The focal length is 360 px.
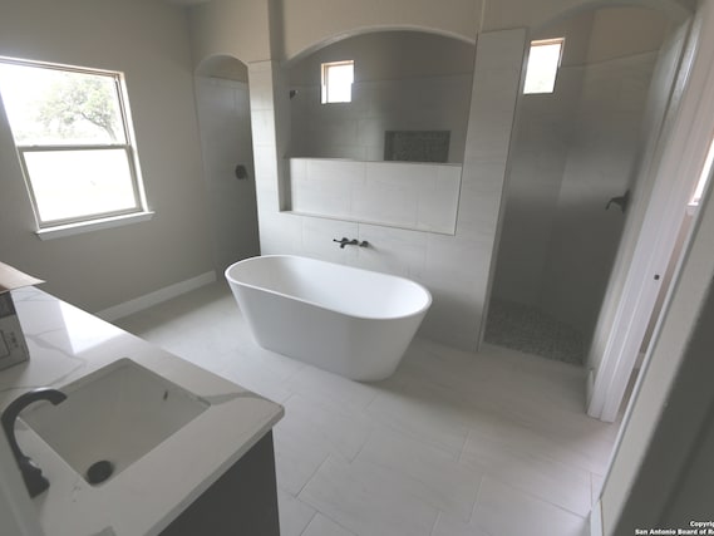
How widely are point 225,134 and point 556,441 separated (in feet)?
12.8

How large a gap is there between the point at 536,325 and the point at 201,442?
10.2 ft

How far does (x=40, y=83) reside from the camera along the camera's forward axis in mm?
2502

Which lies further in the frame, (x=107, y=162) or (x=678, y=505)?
(x=107, y=162)

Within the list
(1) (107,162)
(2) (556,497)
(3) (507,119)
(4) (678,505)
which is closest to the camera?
(4) (678,505)

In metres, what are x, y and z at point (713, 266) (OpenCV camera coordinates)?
(0.86, 0.00, 0.91)

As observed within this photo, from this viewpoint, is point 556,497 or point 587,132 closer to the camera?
point 556,497

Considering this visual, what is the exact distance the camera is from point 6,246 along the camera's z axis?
245 centimetres

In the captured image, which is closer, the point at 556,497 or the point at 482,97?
the point at 556,497

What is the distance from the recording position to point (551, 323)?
3.34 meters

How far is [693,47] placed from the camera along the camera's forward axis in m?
1.70

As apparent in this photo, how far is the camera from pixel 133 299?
10.9ft

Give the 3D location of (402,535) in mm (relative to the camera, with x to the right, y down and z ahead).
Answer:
(187, 1126, 1534)

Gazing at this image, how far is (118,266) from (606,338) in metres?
3.78

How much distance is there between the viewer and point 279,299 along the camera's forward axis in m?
2.44

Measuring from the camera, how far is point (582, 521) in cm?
162

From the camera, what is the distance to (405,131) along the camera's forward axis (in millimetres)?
3812

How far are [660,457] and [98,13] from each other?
408 centimetres

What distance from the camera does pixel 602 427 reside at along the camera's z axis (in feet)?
7.03

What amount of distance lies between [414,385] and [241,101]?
3.47m

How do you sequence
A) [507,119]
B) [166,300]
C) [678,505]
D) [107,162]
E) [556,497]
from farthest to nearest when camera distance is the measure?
[166,300] > [107,162] > [507,119] > [556,497] > [678,505]

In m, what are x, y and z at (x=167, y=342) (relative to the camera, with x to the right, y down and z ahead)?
(-1.54, 0.60, 2.87)

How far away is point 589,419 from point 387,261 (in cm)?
168
